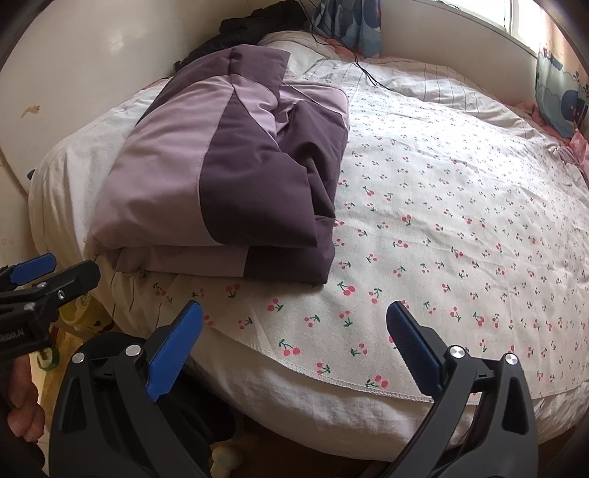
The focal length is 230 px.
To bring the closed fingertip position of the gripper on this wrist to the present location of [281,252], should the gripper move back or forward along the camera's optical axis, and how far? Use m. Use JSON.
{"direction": "forward", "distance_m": 0.051}

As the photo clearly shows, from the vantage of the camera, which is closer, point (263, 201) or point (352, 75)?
point (263, 201)

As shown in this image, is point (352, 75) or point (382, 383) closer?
point (382, 383)

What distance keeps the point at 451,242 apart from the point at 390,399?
18.7cm

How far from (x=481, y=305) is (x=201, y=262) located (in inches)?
11.07

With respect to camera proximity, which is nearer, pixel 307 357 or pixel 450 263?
pixel 307 357

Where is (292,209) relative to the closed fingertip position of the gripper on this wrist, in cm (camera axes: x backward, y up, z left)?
(-1.8, 5.6, 0.2)

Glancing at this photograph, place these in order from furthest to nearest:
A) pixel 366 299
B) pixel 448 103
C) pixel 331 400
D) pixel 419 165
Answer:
1. pixel 448 103
2. pixel 419 165
3. pixel 366 299
4. pixel 331 400

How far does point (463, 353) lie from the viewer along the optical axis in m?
0.059

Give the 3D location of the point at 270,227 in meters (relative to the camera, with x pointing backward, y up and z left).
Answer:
(-0.143, 0.008, 0.015)

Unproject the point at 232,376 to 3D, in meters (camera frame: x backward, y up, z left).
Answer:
(-0.157, -0.112, 0.051)

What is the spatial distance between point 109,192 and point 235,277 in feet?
0.485

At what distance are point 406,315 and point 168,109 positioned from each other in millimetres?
266

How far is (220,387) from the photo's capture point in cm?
15.8

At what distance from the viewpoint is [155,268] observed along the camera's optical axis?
0.195 m

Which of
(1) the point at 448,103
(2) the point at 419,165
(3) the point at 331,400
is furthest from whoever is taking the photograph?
(1) the point at 448,103

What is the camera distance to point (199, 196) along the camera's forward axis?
136 millimetres

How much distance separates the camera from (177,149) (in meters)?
0.154

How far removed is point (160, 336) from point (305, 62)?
2.910ft

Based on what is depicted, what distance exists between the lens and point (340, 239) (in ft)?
0.755

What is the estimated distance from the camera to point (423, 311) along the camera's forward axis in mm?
176

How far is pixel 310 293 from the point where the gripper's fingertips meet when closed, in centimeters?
6.3

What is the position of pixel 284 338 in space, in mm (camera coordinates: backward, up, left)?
(-167, -78, 8)

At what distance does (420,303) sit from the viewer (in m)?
0.181

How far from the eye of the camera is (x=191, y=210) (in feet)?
0.451

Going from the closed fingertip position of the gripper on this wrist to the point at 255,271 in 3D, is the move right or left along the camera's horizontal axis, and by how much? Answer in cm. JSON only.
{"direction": "left", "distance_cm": 3.3}

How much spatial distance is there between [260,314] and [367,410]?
0.391 ft
